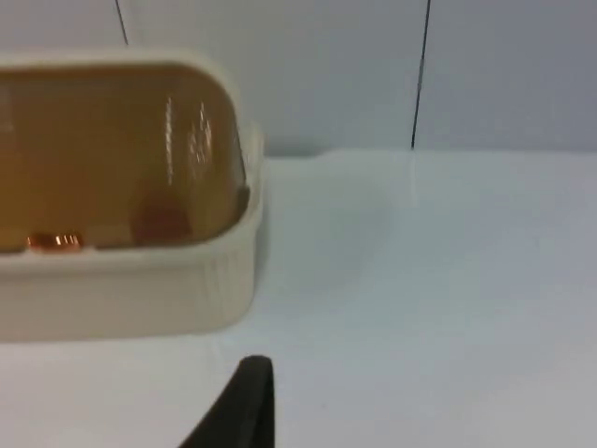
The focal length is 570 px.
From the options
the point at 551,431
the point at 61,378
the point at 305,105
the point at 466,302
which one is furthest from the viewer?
the point at 305,105

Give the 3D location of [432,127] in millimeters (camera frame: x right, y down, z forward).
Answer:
(194, -140, 838)

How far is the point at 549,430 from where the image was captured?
0.49m

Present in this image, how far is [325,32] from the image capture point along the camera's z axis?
29.95 inches

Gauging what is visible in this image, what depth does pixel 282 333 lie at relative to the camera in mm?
584

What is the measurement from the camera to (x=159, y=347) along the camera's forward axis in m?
0.58

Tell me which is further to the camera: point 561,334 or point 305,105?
point 305,105

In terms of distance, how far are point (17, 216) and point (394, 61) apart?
0.51 metres

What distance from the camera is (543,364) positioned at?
0.55 metres

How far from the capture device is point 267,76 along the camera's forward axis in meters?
0.81

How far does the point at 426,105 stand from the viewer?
0.82m

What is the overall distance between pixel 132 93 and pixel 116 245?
140 mm

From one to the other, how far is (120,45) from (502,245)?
569 millimetres

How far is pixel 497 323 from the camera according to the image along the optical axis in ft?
1.93

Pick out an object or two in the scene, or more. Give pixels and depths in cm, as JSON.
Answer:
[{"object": "lid", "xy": [113, 150], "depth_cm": 52.7}]

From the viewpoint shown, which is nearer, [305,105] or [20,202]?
[20,202]

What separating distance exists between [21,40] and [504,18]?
64.9cm

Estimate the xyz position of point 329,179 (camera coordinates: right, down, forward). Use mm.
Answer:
(43, -63, 810)
